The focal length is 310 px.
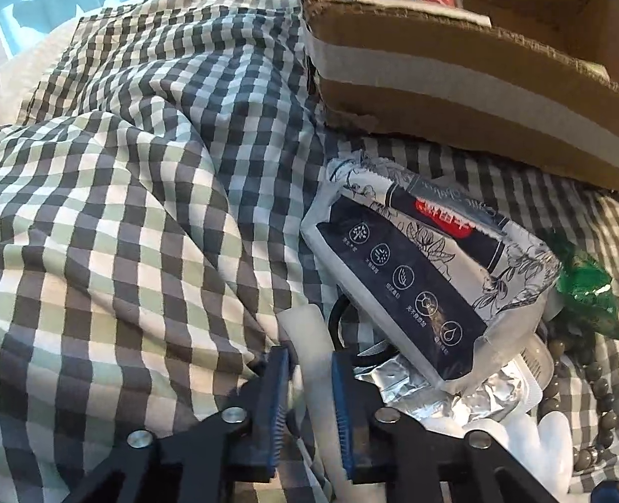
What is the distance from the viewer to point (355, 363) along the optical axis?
12.9 cm

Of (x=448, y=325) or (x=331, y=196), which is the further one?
(x=331, y=196)

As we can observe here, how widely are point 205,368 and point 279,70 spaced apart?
0.212 metres

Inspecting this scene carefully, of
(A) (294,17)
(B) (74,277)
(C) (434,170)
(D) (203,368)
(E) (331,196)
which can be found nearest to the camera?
(B) (74,277)

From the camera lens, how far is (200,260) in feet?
0.380

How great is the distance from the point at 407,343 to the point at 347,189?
0.246 ft

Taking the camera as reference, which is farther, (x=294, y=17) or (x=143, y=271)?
(x=294, y=17)

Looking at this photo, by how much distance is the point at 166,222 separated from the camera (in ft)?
0.376

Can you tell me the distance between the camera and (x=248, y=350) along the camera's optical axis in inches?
4.34

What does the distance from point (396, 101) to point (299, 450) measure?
0.551ft

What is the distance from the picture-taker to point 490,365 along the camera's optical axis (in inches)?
4.02

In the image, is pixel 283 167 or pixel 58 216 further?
pixel 283 167

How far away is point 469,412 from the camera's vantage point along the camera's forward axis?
10.9cm

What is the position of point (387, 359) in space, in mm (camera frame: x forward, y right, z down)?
(127, 35, 47)

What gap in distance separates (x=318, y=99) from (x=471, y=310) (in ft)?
0.591

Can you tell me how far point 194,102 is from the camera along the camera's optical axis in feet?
0.556

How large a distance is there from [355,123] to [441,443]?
172 mm

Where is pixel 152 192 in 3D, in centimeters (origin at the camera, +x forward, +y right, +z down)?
(13.1, -7.4, -2.9)

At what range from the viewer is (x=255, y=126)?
176 millimetres

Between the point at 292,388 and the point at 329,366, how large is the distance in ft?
0.059

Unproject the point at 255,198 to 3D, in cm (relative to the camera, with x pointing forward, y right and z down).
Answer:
(17.0, -3.0, -3.0)

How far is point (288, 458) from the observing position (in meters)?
0.092

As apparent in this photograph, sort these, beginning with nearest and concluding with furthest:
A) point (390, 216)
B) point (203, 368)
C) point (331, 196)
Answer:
point (203, 368), point (390, 216), point (331, 196)
